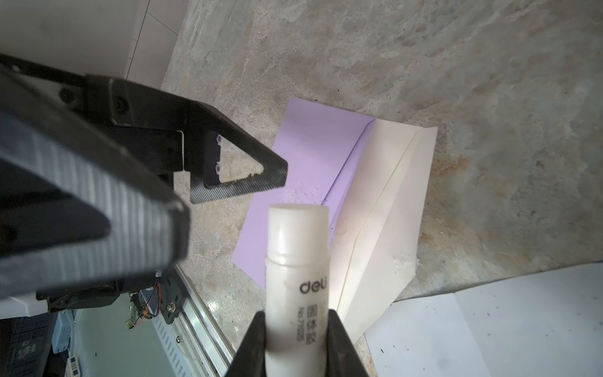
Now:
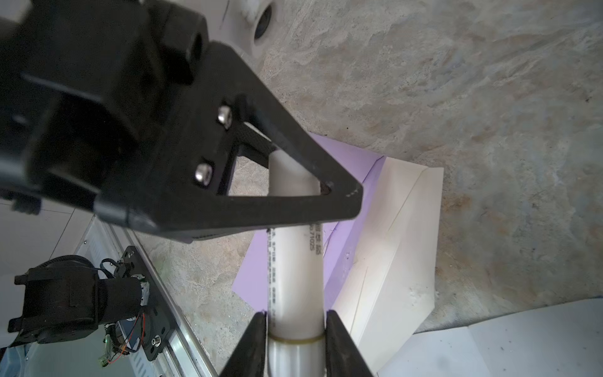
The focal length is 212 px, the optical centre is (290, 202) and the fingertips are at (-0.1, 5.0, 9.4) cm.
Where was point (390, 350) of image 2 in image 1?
[374, 316]
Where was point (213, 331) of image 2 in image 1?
[219, 299]
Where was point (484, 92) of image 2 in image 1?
[491, 31]
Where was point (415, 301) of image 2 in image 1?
[397, 268]
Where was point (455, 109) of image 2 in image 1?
[456, 56]
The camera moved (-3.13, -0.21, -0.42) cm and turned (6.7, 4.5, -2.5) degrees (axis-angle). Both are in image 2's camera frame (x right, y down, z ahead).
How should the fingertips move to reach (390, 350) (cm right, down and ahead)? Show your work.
Match in image 1: (374, 316)
Lens distortion: small
Corrected for the turn = (374, 316) rotated by (-6.7, -4.5, 2.5) degrees = (355, 350)
Disparity in x = 355 − 390 = -35 px
Pixels from centre = 355 − 290 = 65 px
Depth = (focal length × move right − pixels from centre × move ahead) / disparity = (212 × (-3.13) − 65 × (-0.42)) / (-35) = (-663.56 − (-27.3)) / (-35) = -636.26 / (-35) = 18.2 cm
Right of the camera ≈ 8.6 cm
Down from the camera ≈ 11.9 cm
From the fingertips = (right, down, depth) − fingertips = (8.6, 11.9, 18.2) − (-0.1, 5.0, 9.4) = (8.7, 6.9, 8.8) cm
Between the fingers? no
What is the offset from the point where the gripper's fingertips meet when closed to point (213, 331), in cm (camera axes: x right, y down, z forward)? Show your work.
Match in image 1: (219, 299)
Lens distortion: small
Corrected for the turn = (219, 299) rotated by (-6.7, -4.5, 2.5) degrees = (189, 331)
Disparity in x = 189 − 213 = -24 px
Pixels from centre = 189 − 290 = -101 px
Depth = (focal length × move right − pixels from centre × move ahead) / disparity = (212 × (-3.13) − (-101) × (-0.42)) / (-24) = (-663.56 − 42.42) / (-24) = -705.98 / (-24) = 29.4 cm
Right of the camera ≈ -10.7 cm
Down from the camera ≈ 16.7 cm
From the fingertips = (right, down, depth) − fingertips = (-10.7, 16.7, 29.4) − (-0.1, 5.0, 9.4) = (-10.6, 11.7, 20.0) cm
Between the fingers? no
